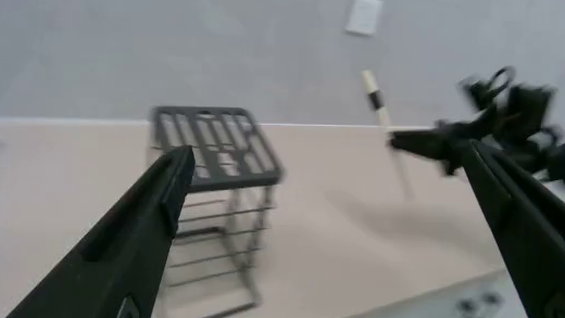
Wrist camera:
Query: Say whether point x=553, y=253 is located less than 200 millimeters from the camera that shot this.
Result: Yes
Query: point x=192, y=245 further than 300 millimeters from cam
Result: Yes
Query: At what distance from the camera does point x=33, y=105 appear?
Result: It's roughly 733 millimeters from the lens.
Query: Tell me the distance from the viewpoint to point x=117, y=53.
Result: It's 755 millimeters away.
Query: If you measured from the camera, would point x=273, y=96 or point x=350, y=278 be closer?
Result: Point x=350, y=278 is closest.
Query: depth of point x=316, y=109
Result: Approximately 1032 millimeters.
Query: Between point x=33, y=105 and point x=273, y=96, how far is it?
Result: Around 515 millimeters, point to point.
